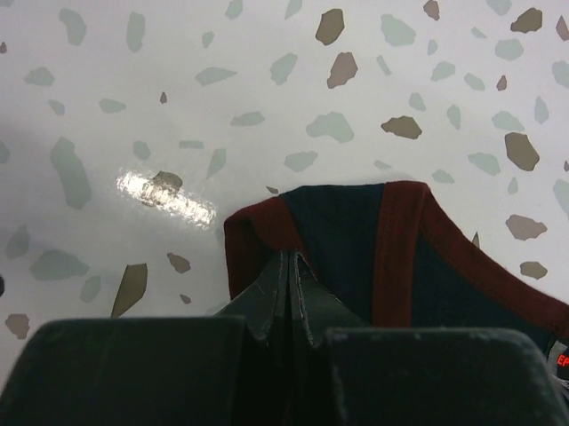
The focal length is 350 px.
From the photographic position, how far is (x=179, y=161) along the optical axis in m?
0.155

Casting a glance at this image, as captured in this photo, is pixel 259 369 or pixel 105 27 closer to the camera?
pixel 259 369

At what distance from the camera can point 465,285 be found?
0.519 ft

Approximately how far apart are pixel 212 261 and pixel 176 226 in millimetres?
22

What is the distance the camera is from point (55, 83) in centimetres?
15.3

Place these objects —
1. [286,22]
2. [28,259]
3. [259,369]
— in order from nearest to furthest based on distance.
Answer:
[259,369] < [28,259] < [286,22]

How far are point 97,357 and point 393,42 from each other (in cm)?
18.5

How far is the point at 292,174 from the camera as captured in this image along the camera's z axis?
0.523 feet

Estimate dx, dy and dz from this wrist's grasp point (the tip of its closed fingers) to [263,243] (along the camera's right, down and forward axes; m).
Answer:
(-0.011, -0.007, 0.001)

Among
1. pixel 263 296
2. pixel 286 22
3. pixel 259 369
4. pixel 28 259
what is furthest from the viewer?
pixel 286 22

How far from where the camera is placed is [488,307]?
0.519ft

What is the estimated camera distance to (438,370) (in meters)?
0.031

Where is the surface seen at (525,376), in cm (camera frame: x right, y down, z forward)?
(2.1, 1.4, 3.0)

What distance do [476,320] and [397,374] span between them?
150 millimetres

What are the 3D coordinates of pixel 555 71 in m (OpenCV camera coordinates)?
(0.136, -0.076, 0.179)

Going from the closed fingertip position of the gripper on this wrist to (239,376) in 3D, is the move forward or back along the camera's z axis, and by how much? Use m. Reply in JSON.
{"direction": "back", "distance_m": 0.113}

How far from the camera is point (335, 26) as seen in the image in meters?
0.169

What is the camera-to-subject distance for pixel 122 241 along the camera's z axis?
14.9cm

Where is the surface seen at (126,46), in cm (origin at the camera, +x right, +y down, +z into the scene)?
(-7.5, -7.9, 15.8)

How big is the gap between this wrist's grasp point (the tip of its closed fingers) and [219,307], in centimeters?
3.6

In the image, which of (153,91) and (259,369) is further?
(153,91)

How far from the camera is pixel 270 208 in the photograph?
0.151 meters

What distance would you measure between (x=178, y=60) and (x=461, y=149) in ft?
0.462

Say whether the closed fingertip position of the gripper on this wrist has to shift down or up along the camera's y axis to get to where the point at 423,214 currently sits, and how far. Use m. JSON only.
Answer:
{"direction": "up", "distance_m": 0.020}

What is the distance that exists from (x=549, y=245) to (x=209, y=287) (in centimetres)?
16.3

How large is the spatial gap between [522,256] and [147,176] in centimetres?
17.9

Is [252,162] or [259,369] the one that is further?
[252,162]
